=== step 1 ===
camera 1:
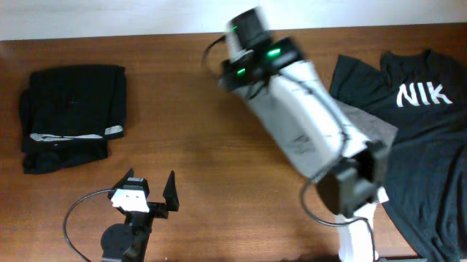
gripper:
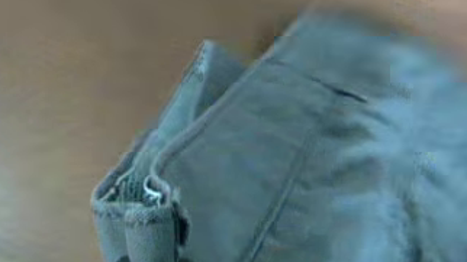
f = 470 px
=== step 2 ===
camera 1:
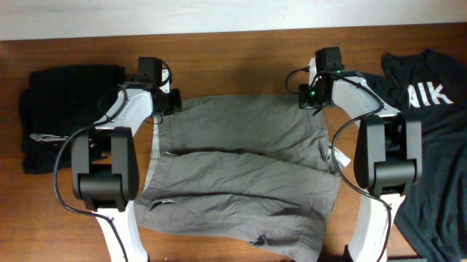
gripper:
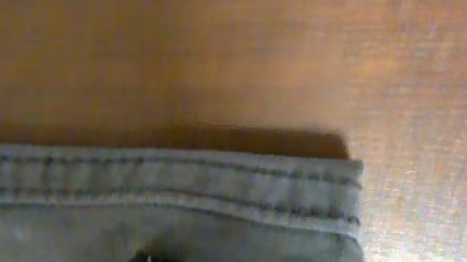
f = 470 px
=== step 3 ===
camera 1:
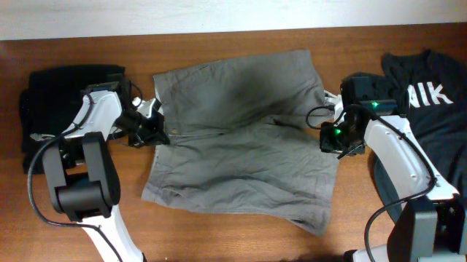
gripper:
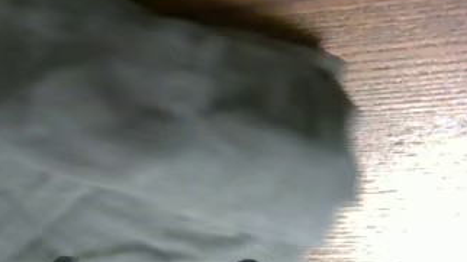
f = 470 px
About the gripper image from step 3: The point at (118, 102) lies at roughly 15.7cm from the camera.
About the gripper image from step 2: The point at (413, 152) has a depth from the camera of 9.9cm.
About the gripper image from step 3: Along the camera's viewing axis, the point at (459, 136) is 18.1cm out.
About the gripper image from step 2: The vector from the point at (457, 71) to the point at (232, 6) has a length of 4.4cm.
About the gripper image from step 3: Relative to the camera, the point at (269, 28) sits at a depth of 16.5cm.
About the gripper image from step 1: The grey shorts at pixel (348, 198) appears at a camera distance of 28.9cm.
